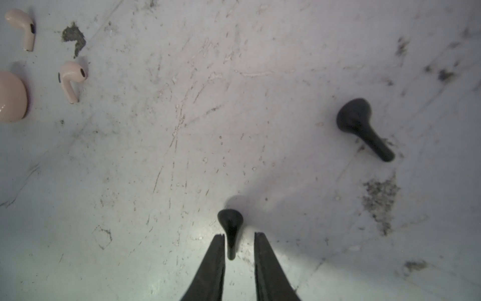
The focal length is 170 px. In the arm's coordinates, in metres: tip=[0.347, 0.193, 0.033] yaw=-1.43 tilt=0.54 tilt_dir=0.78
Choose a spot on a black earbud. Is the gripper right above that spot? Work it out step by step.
Black earbud: pixel (353, 118)
Going straight down, the gripper lands at: (246, 228)
Gap right in the image ≈ 0.056 m
Gap up in the image ≈ 0.065 m
Image right, in the arm's axes = (cos(yaw), sin(yaw)) = (cos(-1.43), sin(-1.43)) = (0.140, -0.990)
Image up, in the arm's axes = (-sin(yaw), cos(yaw)) = (0.990, 0.140)
Move = gap right · image right + gap up · image up = 0.056 · (0.140, -0.990) + 0.065 · (0.990, 0.140) = (0.072, -0.046) m
Goal = tip + move = (0.347, 0.193) + (0.072, -0.046) = (0.419, 0.147) m
Distance to move = √(0.072² + (-0.046)²) = 0.085 m
Lined up (within 0.02 m)? 0.085 ≥ 0.02, so no
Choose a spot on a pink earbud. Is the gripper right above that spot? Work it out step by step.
Pink earbud: pixel (72, 72)
Going straight down, the gripper lands at: (246, 228)
Gap right in the image ≈ -0.147 m
Gap up in the image ≈ 0.106 m
Image right, in the arm's axes = (cos(yaw), sin(yaw)) = (cos(-1.43), sin(-1.43)) = (0.140, -0.990)
Image up, in the arm's axes = (-sin(yaw), cos(yaw)) = (0.990, 0.140)
Move = gap right · image right + gap up · image up = -0.147 · (0.140, -0.990) + 0.106 · (0.990, 0.140) = (0.084, 0.160) m
Goal = tip + move = (0.347, 0.193) + (0.084, 0.160) = (0.431, 0.353) m
Distance to move = √(0.084² + 0.160²) = 0.181 m
Lined up (within 0.02 m)? 0.181 ≥ 0.02, so no
